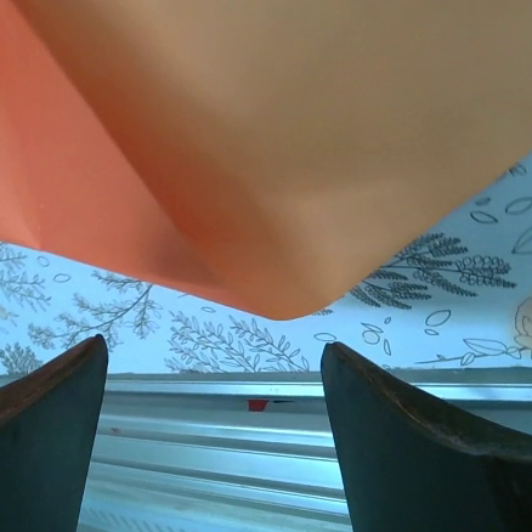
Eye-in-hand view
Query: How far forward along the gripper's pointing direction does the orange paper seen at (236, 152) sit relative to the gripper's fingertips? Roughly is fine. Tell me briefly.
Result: Around 0.05 meters forward.
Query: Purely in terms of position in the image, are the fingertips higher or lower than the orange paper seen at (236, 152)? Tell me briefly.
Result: In the image, the fingertips appear lower than the orange paper seen at (236, 152).
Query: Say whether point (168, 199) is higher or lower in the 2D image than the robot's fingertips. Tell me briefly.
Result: Point (168, 199) is higher in the 2D image.
